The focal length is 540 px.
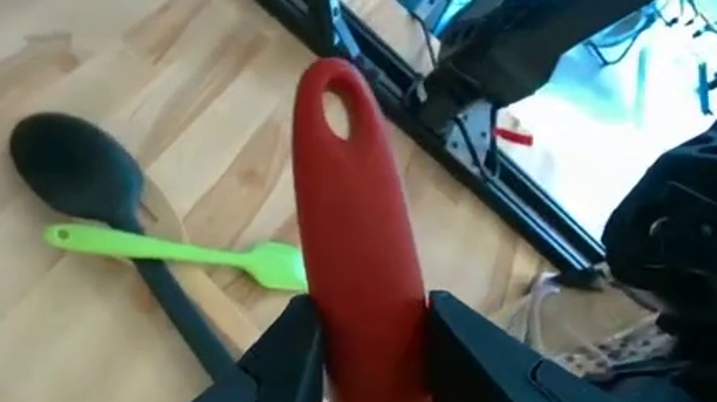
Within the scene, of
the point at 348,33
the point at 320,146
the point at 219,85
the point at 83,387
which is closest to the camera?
the point at 320,146

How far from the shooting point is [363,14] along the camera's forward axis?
0.65 metres

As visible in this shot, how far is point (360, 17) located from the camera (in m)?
0.64

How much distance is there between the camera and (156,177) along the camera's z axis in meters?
0.41

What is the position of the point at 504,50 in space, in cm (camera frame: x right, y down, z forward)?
(12.7, -13.2, 48.7)

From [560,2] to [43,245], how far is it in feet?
1.39

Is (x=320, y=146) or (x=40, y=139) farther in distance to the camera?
(x=40, y=139)

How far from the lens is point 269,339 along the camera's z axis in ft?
0.26

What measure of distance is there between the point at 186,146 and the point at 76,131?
8.8 centimetres

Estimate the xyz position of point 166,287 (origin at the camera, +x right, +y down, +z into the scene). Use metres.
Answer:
(-0.128, 0.057, 0.349)

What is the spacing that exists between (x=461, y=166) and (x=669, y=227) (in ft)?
1.26

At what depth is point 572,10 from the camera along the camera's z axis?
0.44 meters

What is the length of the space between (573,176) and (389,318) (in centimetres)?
72.1

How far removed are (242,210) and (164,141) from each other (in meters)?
0.08

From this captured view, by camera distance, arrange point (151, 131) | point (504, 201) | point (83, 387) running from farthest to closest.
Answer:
point (504, 201) > point (151, 131) > point (83, 387)

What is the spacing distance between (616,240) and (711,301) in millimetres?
44

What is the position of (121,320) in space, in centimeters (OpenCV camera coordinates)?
(-15.6, 7.9, 34.3)

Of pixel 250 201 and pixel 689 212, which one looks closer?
pixel 689 212

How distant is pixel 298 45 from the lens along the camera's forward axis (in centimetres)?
56.9

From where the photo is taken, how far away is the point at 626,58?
2864mm

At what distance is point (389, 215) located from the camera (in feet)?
0.32

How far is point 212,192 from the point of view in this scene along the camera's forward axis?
42.8 cm

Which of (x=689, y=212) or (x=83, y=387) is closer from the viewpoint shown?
(x=689, y=212)
